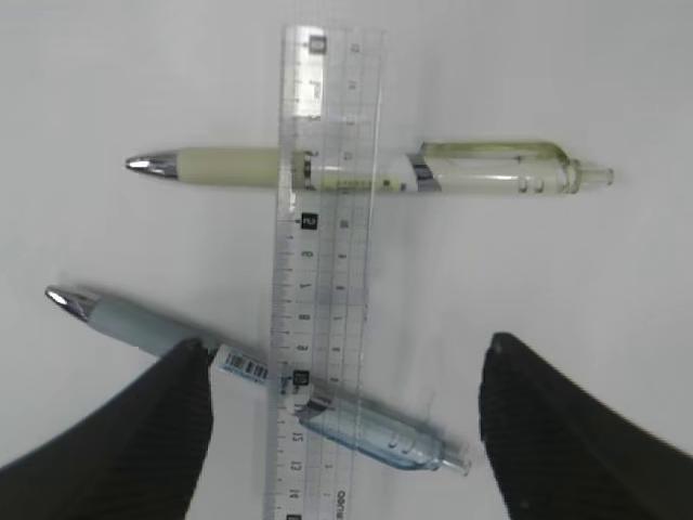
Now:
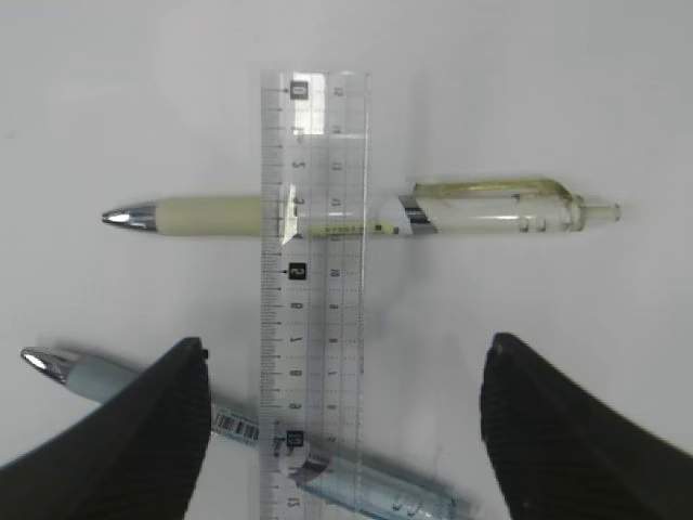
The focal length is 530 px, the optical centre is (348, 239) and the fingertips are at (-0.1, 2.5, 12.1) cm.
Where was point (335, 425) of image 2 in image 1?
[338, 366]
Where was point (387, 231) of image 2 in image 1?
[394, 186]
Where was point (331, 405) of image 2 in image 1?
[336, 348]
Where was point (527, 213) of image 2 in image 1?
[527, 174]
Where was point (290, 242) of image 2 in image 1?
[303, 193]
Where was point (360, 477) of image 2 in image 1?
[359, 416]
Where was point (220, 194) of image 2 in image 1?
[237, 145]
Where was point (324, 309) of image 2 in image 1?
[333, 258]
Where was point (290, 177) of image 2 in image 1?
[306, 129]
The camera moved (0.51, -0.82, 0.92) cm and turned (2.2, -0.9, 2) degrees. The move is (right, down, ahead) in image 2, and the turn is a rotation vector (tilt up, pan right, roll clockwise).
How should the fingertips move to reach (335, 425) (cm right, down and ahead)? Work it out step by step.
Match in image 1: (338, 366)
Lens distortion: small
Without the rotation = (338, 366) rotated by (-2.2, 0.9, -2) degrees = (351, 388)
Disparity in y = 388 - 425 = -37 px
Pixels from centre = 388 - 239 = 149 px
Depth = (focal length · move down - pixels from centre · move ahead) / disparity = (530 · (-0.82) - 149 · 0.92) / (-37) = (-434.6 - 137.08) / (-37) = -571.68 / (-37) = 15.5 cm
Right of the camera = (x - centre x) · depth / focal length = (335 - 348) · 15.5 / 530 = -0.4 cm
Down from the camera = (y - centre y) · depth / focal length = (425 - 239) · 15.5 / 530 = 5.4 cm
From the fingertips = (right, down, depth) - fingertips = (-0.4, 5.4, 15.5) - (-0.1, 2.5, 12.1) = (-0.3, 2.9, 3.4) cm
If I closed now, would that point be between the fingertips? no
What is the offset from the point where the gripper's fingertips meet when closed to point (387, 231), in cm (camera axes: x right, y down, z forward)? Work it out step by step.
Match in image 1: (394, 186)
Lens distortion: small
Without the rotation = (394, 186) rotated by (-2.2, 0.9, -2) degrees = (401, 205)
Disparity in y = 205 - 231 = -26 px
Pixels from centre = 205 - 239 = -34 px
Depth = (focal length · move down - pixels from centre · move ahead) / disparity = (530 · (-0.82) - (-34) · 0.92) / (-26) = (-434.6 - (-31.28)) / (-26) = -403.32 / (-26) = 15.5 cm
Right of the camera = (x - centre x) · depth / focal length = (387 - 348) · 15.5 / 530 = 1.1 cm
Down from the camera = (y - centre y) · depth / focal length = (231 - 239) · 15.5 / 530 = -0.2 cm
From the fingertips = (right, down, depth) - fingertips = (1.1, -0.2, 15.5) - (-0.1, 2.5, 12.1) = (1.2, -2.7, 3.4) cm
If I closed now, would that point be between the fingertips? no
